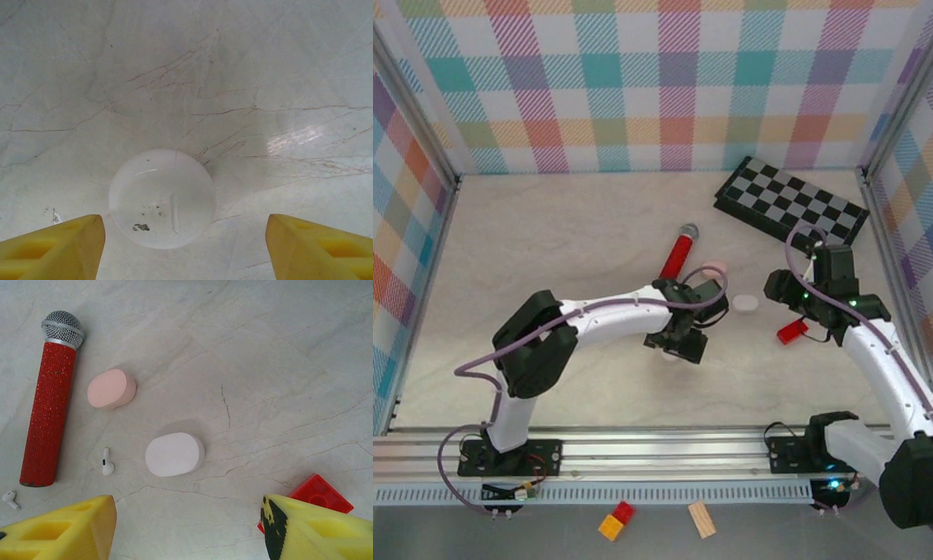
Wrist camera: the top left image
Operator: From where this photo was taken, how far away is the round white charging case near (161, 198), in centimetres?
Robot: Somewhere near 9.6 cm.
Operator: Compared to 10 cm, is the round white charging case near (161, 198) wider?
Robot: No.
